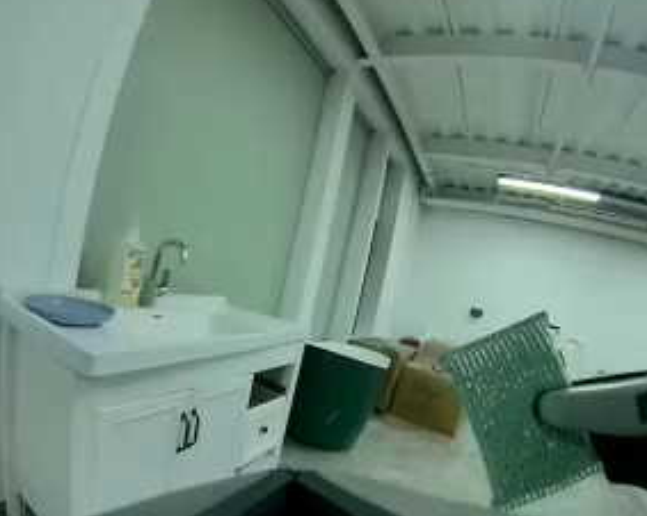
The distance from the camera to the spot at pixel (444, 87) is 2.799 meters.
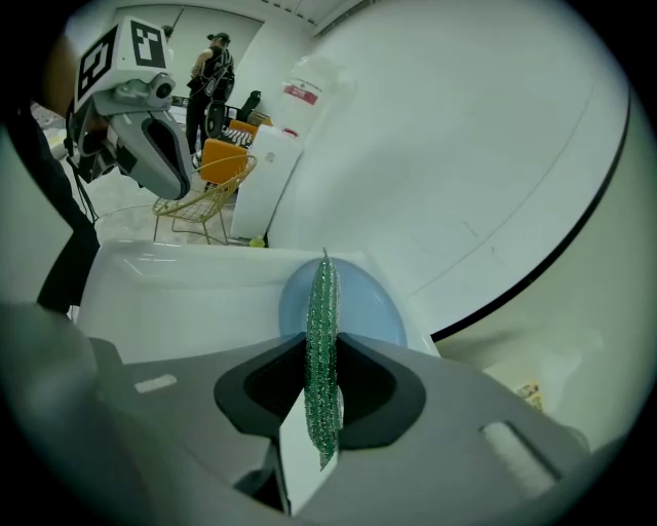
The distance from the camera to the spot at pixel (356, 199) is 0.474 meters.
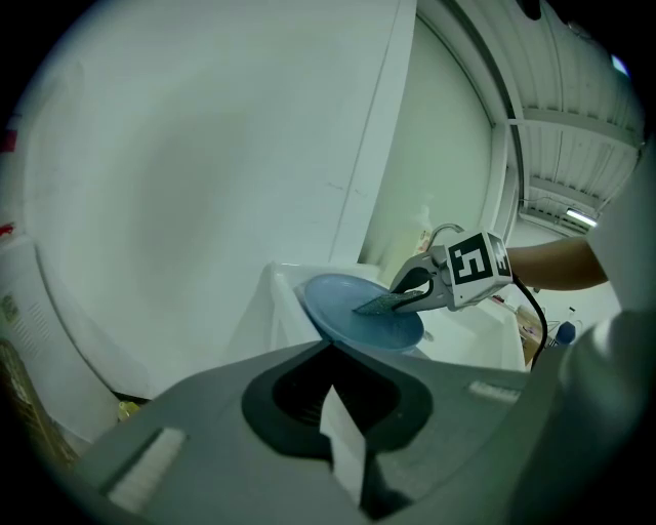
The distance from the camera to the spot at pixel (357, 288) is 0.378 meters.
